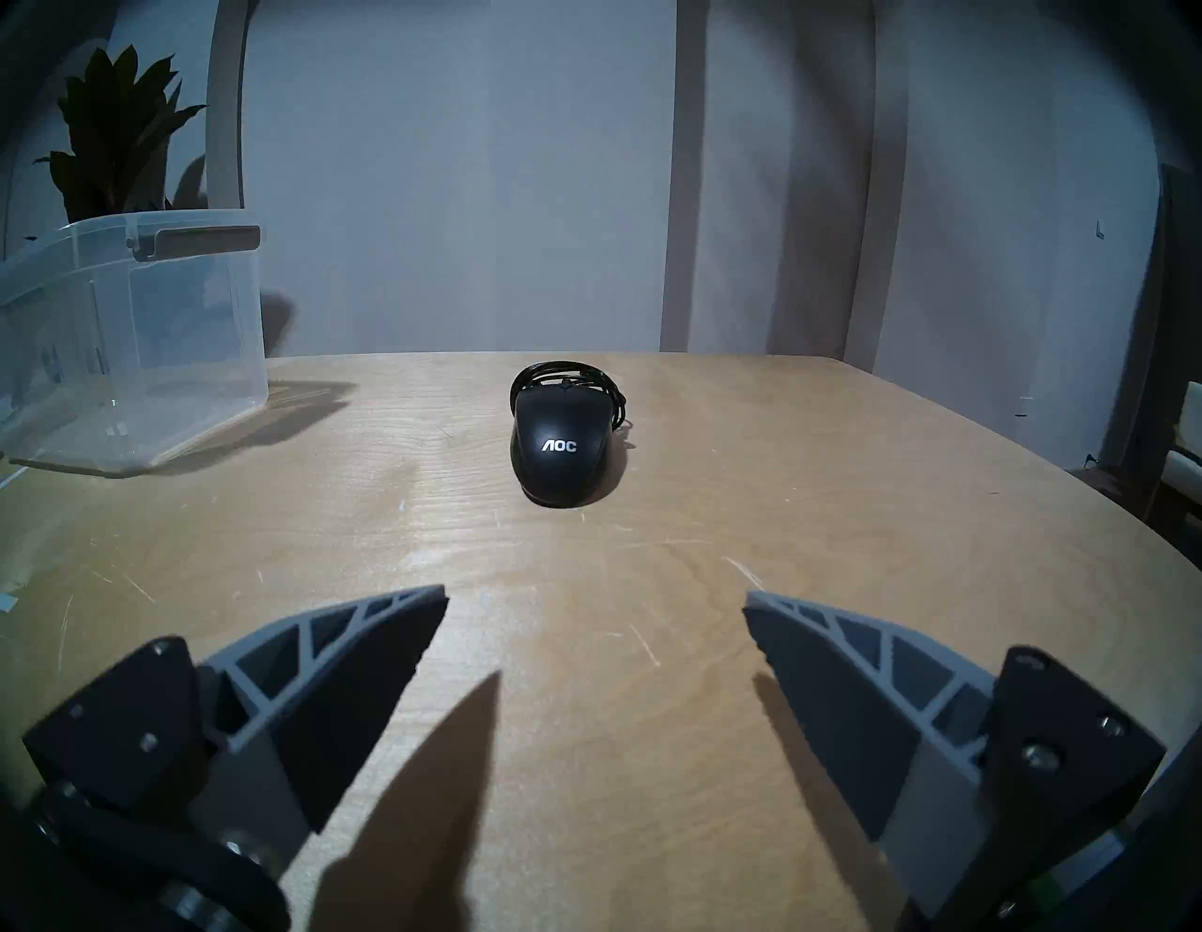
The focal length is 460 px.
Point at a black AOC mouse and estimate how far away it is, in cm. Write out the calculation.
Position in the image: (569, 406)
Endpoints: (512, 434), (611, 434)
Size in the image = 611 − 512 = 99 px
Actual size ≈ 5.3 cm
Distance = focal length × actual size / size in the image = 460 × 5.3 / 99 = 24.6 cm
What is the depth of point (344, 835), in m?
0.090
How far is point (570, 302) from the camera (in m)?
1.318
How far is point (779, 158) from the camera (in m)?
1.392
